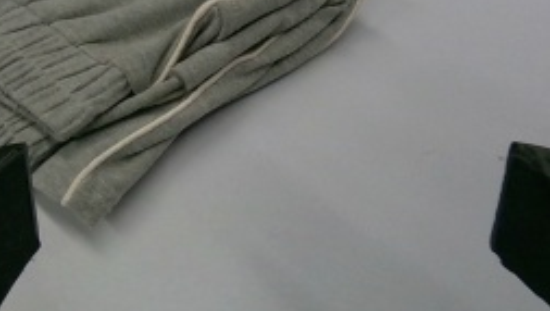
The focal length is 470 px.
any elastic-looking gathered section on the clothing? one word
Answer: Yes
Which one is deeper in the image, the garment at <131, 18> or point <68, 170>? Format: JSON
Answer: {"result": "garment at <131, 18>"}
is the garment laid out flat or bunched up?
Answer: Bunched up, with folds
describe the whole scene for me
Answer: A grey garment with pale piping and a gathered band lies in the upper left on a plain, light grey surface. The rest of the surface is mostly empty. Two dark gripper fingers show at the left and right edges.
